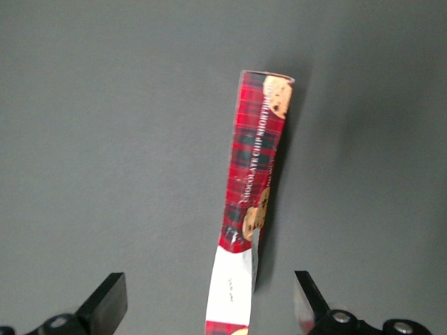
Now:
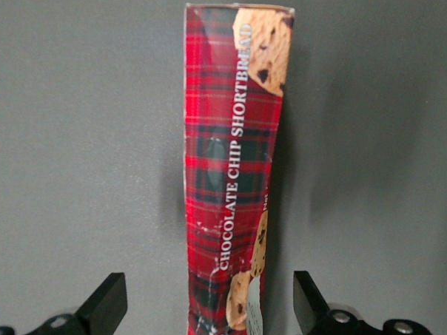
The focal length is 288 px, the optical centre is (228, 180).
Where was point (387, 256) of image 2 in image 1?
[345, 227]
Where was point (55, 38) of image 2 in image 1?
[151, 64]
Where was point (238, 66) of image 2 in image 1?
[264, 102]
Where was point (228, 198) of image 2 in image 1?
[252, 165]
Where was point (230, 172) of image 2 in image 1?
[254, 153]
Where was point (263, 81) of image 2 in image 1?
[275, 111]
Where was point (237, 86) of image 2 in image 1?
[262, 112]
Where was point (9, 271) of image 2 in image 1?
[96, 209]
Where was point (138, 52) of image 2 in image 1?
[201, 79]
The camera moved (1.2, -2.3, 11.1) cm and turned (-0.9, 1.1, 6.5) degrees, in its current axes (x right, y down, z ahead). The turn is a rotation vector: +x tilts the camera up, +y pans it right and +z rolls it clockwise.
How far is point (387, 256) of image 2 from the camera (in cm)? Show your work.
Match in image 1: (345, 227)
Lens distortion: small
Corrected for the turn = (345, 227) rotated by (0.9, -1.1, -6.5) degrees = (343, 209)
Disparity in y = 209 - 256 = -47 px
Pixels from centre = 209 - 180 = 29 px
Depth = (focal length * move down - pixels from centre * move ahead) / disparity = (288 * (-2.3) - 29 * 11.1) / (-47) = (-662.4 - 321.9) / (-47) = -984.3 / (-47) = 20.9 cm
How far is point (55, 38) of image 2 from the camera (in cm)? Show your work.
Match in image 1: (151, 64)
Lens distortion: small
Corrected for the turn = (151, 64) rotated by (0.9, -1.1, -6.5) degrees = (131, 68)
Disparity in x = 131 - 55 = 76 px
Pixels from centre = 131 - 228 = -97 px
Depth = (focal length * move right - pixels from centre * move ahead) / disparity = (288 * 1.2 - (-97) * 11.1) / 76 = (345.6 - (-1076.7)) / 76 = 1422.3 / 76 = 18.7 cm
